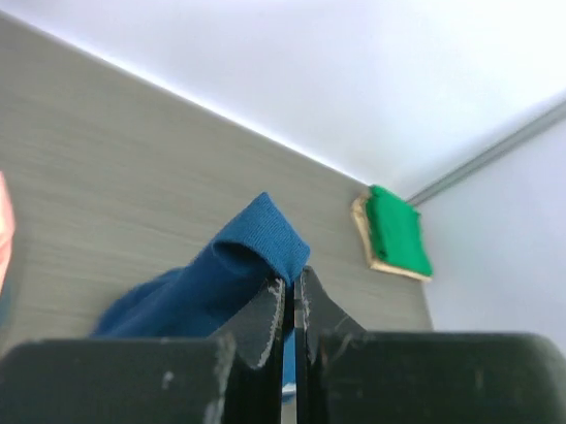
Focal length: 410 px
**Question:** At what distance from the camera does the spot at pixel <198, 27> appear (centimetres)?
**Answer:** 71.9 cm

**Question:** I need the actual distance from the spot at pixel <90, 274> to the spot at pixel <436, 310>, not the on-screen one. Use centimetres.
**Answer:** 83.6 cm

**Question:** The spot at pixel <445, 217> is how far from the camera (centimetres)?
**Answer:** 110.6 cm

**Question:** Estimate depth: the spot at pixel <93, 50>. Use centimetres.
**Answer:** 74.2 cm

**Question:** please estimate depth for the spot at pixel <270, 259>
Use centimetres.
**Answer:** 13.6 cm

